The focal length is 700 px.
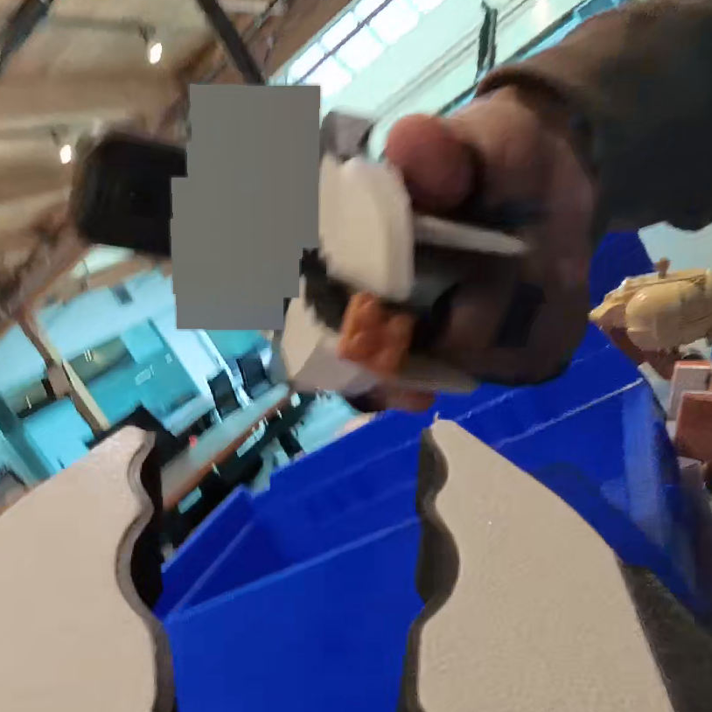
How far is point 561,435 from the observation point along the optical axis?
40.1 centimetres

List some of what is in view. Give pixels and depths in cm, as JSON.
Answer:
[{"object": "tan model", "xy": [668, 303], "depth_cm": 48.8}, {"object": "blue bin", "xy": [296, 645], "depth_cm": 29.9}]

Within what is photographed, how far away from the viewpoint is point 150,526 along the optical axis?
0.317 feet

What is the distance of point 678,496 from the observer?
316 millimetres

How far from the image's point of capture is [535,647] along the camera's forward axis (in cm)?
7.7

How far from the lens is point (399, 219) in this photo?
0.607ft

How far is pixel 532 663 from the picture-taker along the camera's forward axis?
0.075 meters
